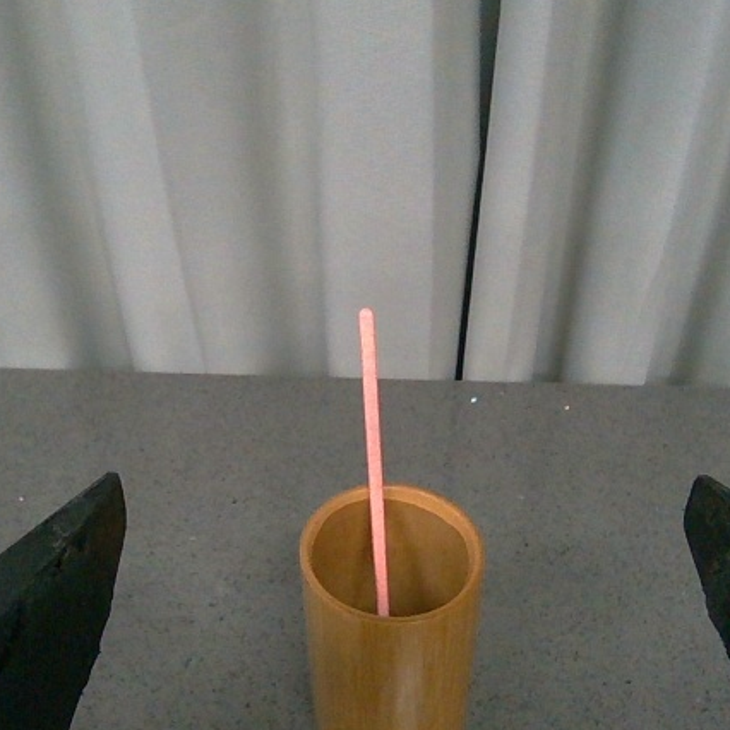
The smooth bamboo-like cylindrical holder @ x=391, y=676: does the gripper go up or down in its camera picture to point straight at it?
Down.
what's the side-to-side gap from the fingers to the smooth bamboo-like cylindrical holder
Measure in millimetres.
14 mm right.
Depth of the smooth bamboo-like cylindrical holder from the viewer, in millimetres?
279 mm.
